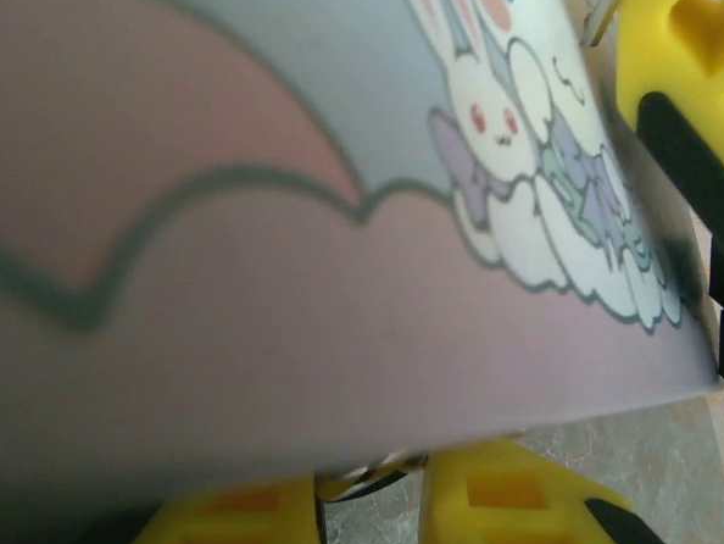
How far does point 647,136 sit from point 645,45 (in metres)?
0.01

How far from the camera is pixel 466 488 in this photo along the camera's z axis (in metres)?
0.07

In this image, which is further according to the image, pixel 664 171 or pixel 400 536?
pixel 400 536

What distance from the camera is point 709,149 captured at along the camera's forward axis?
0.203ft

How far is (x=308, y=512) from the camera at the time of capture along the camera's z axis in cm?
6.3

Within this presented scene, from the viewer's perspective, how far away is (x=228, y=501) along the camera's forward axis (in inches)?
2.45

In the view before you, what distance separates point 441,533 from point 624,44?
0.225 ft

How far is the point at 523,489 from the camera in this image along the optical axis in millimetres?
68

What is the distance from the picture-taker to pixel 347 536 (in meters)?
0.11

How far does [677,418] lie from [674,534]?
0.10 metres

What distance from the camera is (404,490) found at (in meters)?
0.13

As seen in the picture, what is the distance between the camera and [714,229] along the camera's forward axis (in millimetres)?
65

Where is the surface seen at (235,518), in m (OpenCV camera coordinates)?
(-0.016, 0.031, 0.060)

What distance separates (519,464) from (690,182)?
0.05m

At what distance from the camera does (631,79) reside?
6.6 cm

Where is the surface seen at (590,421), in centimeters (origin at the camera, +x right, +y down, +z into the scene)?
(11.3, 7.4, 23.6)

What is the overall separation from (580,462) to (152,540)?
0.21m

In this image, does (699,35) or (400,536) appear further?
(400,536)

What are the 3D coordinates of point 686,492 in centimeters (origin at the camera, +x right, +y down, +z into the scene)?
(23.2, 15.7, 33.9)
